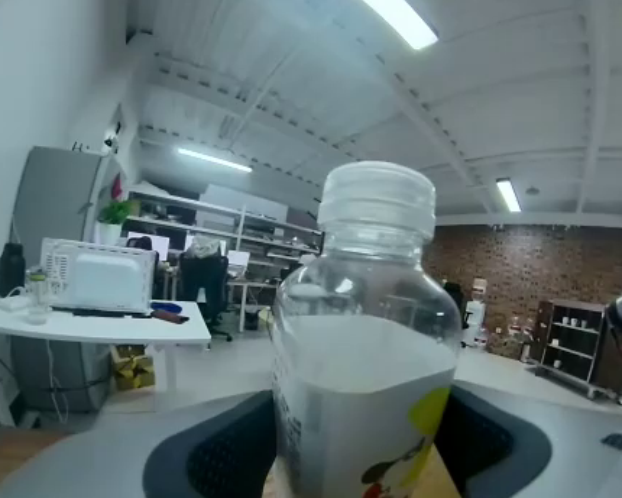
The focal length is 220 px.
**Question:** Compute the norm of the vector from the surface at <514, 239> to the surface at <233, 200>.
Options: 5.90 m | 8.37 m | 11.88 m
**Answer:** 5.90 m

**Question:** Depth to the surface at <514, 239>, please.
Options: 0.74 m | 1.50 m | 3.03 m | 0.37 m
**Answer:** 3.03 m

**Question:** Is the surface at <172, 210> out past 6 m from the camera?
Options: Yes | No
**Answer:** No

